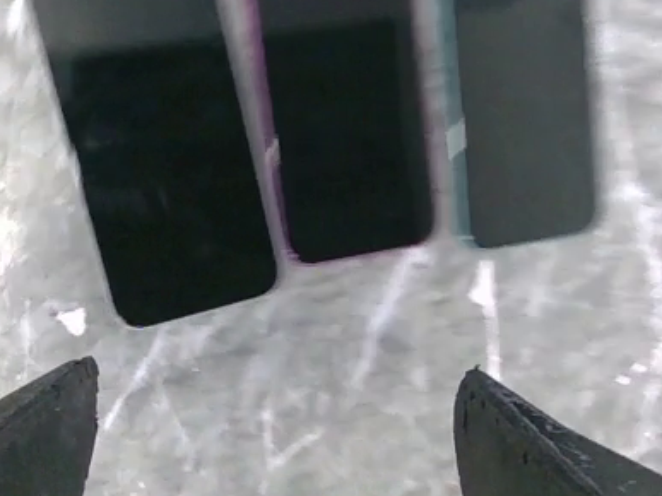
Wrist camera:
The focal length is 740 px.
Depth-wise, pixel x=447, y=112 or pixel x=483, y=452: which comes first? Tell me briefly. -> Pixel x=483, y=452 is closer.
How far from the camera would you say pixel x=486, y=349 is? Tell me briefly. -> Depth: 0.340 metres.
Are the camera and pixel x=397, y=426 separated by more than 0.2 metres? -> Yes
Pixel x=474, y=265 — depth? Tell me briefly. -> 0.334 metres from the camera.
